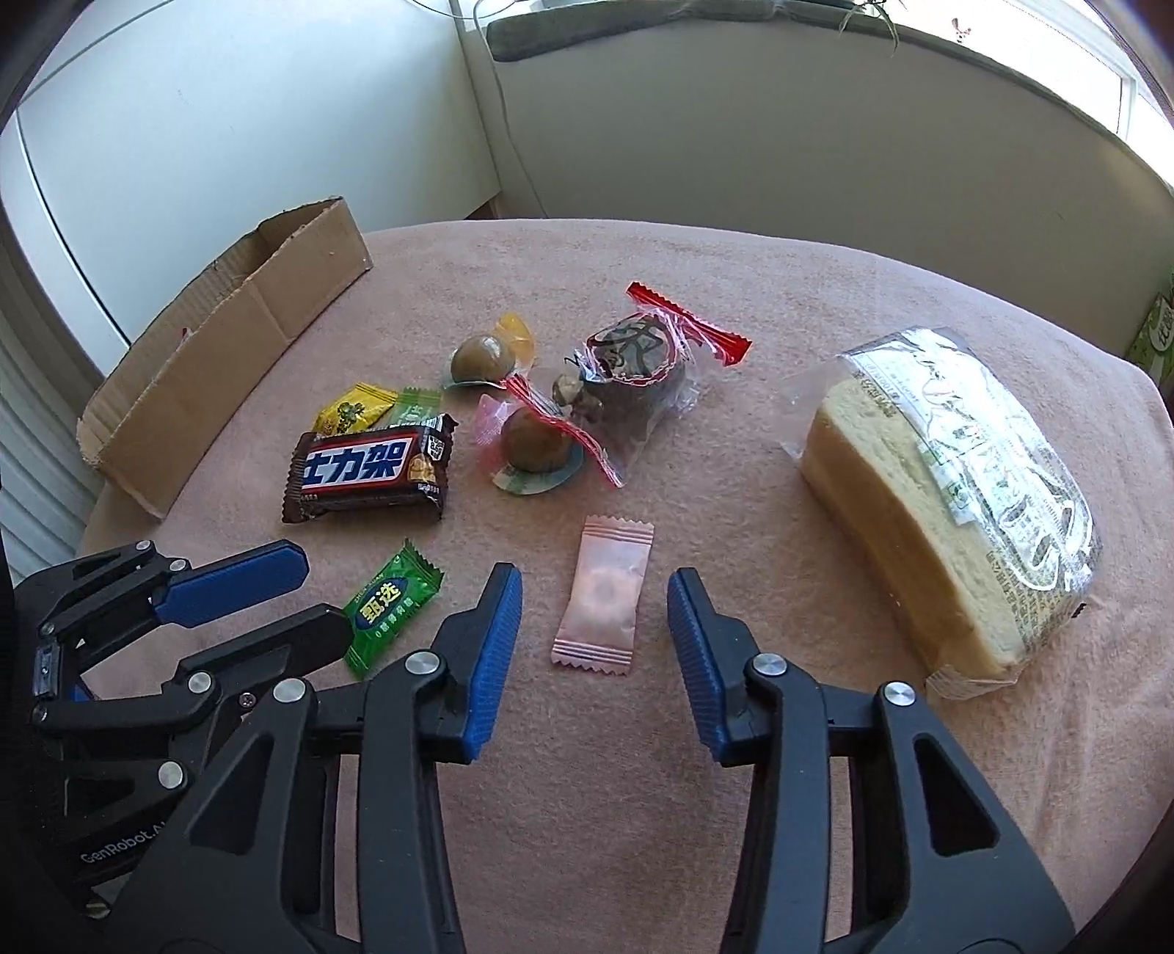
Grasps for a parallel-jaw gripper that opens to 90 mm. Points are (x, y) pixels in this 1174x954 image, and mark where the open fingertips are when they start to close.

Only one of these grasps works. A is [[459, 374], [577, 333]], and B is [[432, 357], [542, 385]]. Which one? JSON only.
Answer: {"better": "B", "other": "slips"}

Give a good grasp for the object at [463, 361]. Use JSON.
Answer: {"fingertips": [[434, 376], [547, 329]]}

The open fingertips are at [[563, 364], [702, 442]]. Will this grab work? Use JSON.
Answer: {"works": true}

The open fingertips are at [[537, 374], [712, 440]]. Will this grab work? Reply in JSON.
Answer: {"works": true}

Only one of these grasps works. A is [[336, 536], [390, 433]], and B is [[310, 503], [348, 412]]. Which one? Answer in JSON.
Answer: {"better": "A", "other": "finger_hits_object"}

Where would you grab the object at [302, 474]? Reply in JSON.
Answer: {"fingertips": [[392, 548], [426, 415]]}

